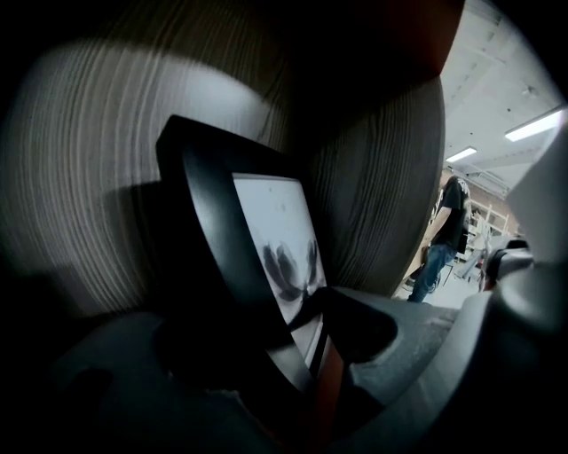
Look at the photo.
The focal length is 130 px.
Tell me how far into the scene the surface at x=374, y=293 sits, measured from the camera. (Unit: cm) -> 11.8 cm
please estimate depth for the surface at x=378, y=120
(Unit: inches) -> 3.2 in
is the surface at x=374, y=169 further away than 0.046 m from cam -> yes
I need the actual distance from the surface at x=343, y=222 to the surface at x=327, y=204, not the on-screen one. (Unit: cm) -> 2.3 cm
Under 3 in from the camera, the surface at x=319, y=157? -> no
